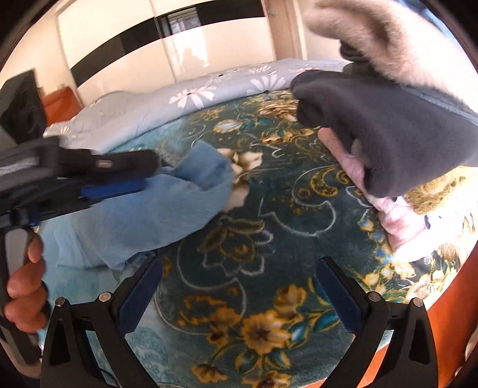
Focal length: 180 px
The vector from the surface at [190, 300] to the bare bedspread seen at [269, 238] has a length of 4in.
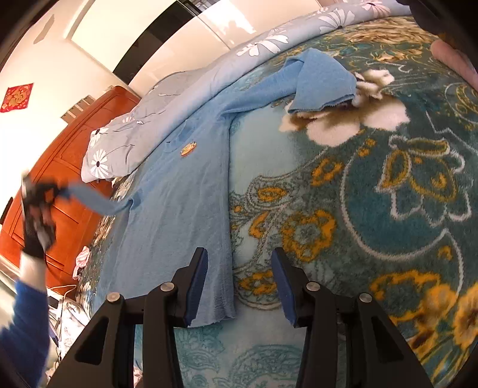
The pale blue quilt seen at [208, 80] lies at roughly 20in from the camera.
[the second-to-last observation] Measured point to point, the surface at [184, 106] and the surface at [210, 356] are 26in apart.
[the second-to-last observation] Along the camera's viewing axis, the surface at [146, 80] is 52in out.
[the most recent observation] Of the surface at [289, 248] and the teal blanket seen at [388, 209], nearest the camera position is the teal blanket seen at [388, 209].
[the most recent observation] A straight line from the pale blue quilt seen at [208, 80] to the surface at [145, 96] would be 37in long.
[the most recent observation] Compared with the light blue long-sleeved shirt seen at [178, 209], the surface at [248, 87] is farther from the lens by 5in.
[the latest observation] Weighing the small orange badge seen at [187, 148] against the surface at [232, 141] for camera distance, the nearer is the surface at [232, 141].
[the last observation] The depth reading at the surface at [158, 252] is 9in.
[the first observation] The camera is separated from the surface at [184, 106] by 21in.
